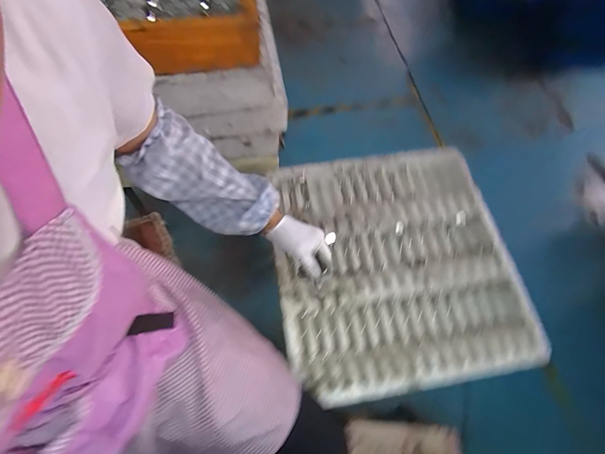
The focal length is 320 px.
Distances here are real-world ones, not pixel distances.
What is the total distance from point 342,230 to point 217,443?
495 mm

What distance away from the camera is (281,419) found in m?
0.502

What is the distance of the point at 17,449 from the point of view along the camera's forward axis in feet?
1.040

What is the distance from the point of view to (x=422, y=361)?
0.654 meters

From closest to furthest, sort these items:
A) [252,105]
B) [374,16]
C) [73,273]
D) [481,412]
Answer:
[73,273], [252,105], [481,412], [374,16]

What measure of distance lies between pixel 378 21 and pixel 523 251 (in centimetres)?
177.2

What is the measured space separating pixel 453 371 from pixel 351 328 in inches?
8.57

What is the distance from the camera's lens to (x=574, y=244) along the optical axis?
1850 mm

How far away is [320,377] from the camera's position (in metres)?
0.634

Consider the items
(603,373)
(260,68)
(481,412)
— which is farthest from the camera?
(603,373)

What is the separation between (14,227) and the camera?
20.5 cm

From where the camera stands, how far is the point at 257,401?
1.627 feet

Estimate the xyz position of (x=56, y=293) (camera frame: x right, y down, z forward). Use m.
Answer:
(-0.186, 0.051, 0.240)

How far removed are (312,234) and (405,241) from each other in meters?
0.358

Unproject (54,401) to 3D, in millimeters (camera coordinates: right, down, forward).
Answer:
(-231, 162, 295)

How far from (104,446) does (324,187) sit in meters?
0.699

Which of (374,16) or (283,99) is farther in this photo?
(374,16)

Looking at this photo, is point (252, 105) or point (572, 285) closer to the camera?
point (252, 105)

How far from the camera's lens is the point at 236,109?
647 millimetres

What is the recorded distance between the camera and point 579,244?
183.5 cm

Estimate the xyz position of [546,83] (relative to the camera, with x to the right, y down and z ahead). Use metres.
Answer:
(1.474, -0.864, 1.913)

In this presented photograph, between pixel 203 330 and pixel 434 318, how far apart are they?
51.1 centimetres
